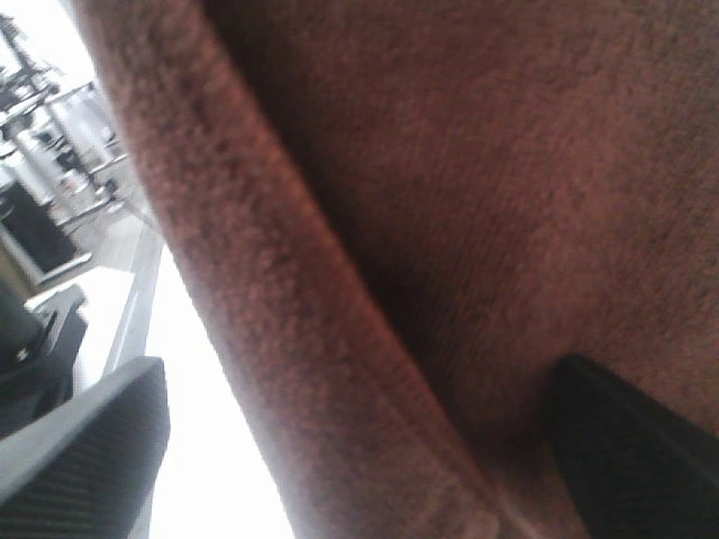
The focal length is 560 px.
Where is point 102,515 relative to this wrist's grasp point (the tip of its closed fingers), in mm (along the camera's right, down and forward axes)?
(-42, 12, -27)

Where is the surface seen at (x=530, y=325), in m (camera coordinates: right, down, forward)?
(0.033, 0.015, 0.109)

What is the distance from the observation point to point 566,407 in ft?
0.371

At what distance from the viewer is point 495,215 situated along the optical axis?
104 mm

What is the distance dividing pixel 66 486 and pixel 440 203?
0.242ft

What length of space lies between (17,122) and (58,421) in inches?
107.62

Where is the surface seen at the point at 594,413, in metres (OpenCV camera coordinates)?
(0.042, 0.030, 0.102)

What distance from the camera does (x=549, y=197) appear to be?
10.5 centimetres

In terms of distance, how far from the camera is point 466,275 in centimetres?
10.5

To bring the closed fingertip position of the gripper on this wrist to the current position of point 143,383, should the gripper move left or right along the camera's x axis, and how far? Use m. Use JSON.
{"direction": "left", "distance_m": 0.041}

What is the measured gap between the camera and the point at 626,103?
0.347 ft

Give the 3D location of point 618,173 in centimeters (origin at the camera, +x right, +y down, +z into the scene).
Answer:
(5.0, -1.5, 10.8)

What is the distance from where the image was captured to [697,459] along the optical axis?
0.079 m

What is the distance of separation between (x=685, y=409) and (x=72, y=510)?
12.1cm

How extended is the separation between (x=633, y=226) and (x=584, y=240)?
1.1 centimetres

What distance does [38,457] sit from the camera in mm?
78

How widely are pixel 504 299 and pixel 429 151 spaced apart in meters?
0.032

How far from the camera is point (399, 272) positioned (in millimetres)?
105

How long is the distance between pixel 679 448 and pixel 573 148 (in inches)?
2.10

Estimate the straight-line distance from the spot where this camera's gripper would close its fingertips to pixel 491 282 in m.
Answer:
0.038

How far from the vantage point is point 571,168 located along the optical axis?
0.346ft
